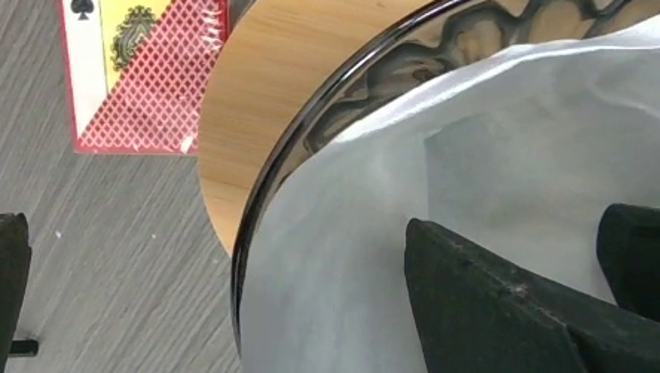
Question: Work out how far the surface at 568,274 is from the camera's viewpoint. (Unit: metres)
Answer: It's 0.147 m away.

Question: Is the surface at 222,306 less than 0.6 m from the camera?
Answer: Yes

